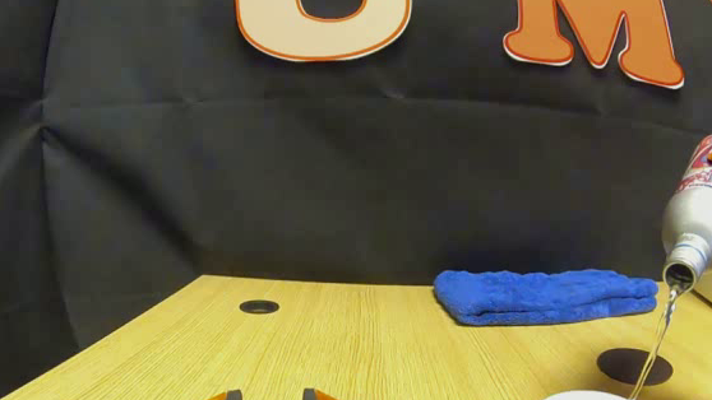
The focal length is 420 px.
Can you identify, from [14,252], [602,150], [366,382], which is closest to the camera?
[366,382]

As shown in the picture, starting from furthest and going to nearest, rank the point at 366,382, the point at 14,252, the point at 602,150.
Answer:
the point at 602,150 → the point at 14,252 → the point at 366,382

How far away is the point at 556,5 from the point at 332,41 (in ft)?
1.233

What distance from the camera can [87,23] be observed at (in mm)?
538

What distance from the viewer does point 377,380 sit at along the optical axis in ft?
1.163

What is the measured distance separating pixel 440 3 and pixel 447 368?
1.848 ft

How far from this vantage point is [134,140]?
596 millimetres

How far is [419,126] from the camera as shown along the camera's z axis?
618 mm

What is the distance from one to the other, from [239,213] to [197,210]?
7.2cm

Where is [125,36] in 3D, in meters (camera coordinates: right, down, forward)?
(-0.359, -0.322, 0.567)

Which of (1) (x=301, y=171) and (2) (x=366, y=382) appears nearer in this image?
(2) (x=366, y=382)

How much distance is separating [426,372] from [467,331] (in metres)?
0.135

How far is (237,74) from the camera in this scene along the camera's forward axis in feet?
1.991

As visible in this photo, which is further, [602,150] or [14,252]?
[602,150]

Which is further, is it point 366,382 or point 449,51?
point 449,51

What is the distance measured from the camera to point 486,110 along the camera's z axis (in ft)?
1.979

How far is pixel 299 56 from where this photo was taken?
605mm

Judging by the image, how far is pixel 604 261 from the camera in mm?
641

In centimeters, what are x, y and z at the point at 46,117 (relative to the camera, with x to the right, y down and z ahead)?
(-49.0, -16.9, 53.4)

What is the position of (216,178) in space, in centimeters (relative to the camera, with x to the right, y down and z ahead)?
(-21.9, -4.0, 63.6)

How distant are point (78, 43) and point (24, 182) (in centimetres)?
28.0

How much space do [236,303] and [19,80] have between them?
52.4 cm

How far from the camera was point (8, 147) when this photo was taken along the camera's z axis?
0.459 m
